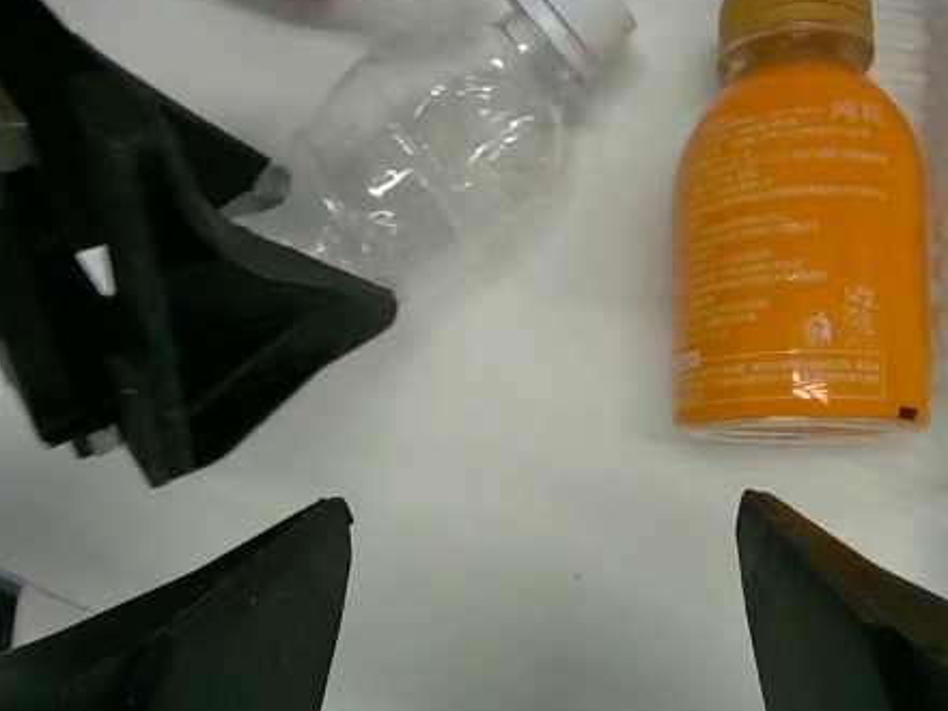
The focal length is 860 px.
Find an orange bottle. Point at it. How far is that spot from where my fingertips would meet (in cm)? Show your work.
Where the fingertips would meet: at (543, 515), depth ≈ 14.9 cm
Orange bottle: at (800, 194), depth ≈ 19.1 cm
Ahead = object depth − fingertip depth = 19.1 − 14.9 = 4.2 cm
Right of the fingertips ≈ 5.6 cm
Down from the fingertips ≈ -6.6 cm
Total distance = √(ahead² + right² + down²) = √(4.2² + 5.6² + (-6.6)²) = 9.6 cm
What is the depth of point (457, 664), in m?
0.314
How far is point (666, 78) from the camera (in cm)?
26.0
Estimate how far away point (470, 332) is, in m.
0.295
